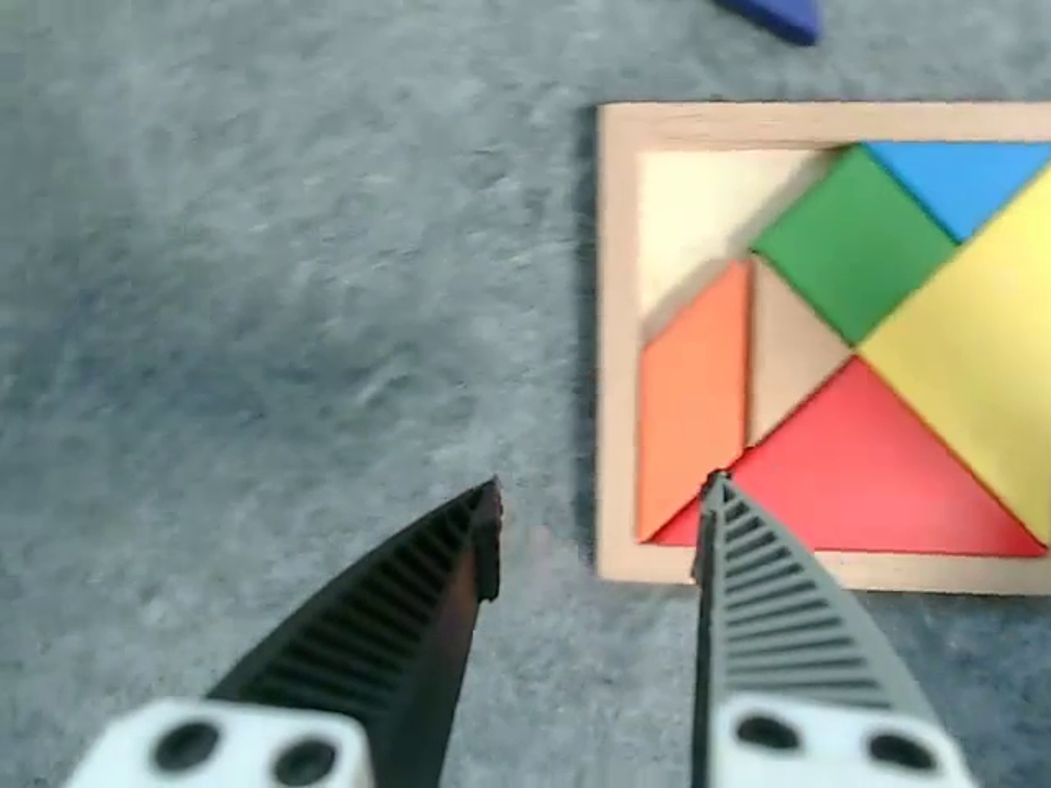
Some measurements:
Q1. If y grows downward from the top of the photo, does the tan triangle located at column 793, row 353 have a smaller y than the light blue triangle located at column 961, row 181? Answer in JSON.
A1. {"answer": "no"}

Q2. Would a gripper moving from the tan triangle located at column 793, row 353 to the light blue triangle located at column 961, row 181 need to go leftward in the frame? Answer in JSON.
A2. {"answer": "no"}

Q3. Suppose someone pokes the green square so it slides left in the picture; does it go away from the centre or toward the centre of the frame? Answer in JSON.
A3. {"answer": "toward the centre"}

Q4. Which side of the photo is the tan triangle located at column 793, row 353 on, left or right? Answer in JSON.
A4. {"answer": "right"}

